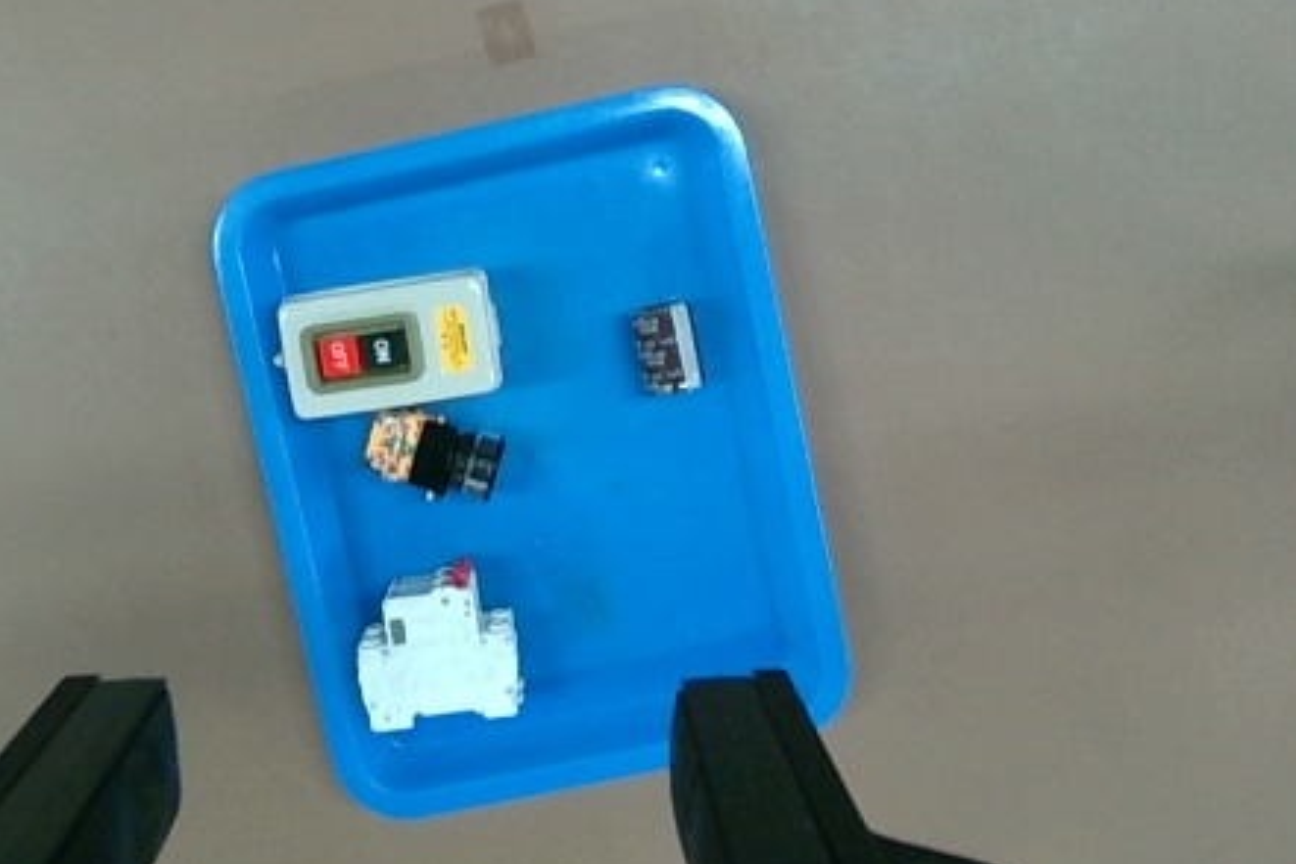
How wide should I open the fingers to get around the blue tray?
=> 259 millimeters
